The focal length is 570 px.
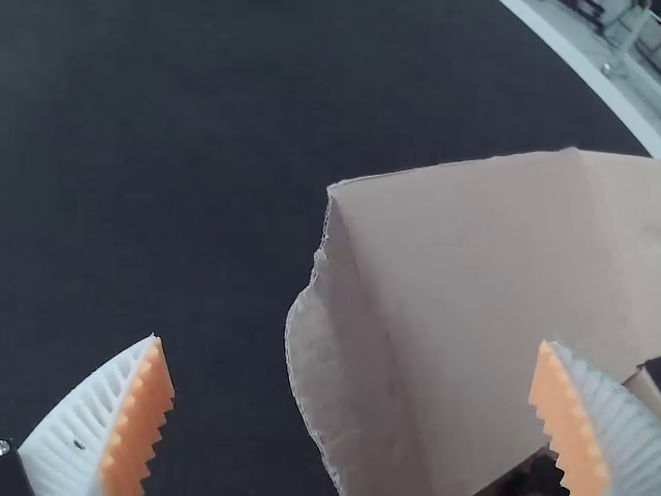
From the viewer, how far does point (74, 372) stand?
0.890 feet

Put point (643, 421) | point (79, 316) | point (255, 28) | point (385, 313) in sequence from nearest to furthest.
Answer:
point (643, 421), point (385, 313), point (79, 316), point (255, 28)

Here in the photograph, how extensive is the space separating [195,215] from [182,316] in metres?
0.080

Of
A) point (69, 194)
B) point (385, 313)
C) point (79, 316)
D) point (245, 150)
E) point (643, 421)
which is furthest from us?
point (245, 150)

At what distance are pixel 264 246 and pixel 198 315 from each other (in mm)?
71

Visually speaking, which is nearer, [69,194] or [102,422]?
[102,422]

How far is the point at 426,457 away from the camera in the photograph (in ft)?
0.639

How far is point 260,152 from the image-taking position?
1.392 ft

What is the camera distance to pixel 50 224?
32.2 cm

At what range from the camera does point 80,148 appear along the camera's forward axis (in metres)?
0.369

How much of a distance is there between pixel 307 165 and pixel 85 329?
0.214 metres

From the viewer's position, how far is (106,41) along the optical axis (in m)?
0.459

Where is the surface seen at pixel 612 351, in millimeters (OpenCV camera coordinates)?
(133, 49, 265)

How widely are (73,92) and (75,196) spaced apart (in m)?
0.124

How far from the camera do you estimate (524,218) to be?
239 mm

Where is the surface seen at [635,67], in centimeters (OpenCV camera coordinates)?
(195.1, -133.1, 331.3)

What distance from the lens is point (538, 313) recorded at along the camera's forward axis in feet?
0.773

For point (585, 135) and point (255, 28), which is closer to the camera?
point (255, 28)

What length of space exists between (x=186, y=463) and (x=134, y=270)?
125 millimetres

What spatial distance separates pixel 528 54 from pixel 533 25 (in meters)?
0.165

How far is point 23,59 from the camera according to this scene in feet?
1.348

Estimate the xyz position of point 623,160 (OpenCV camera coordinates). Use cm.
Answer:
(14.1, -5.2, 26.7)

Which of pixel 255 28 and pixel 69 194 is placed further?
pixel 255 28
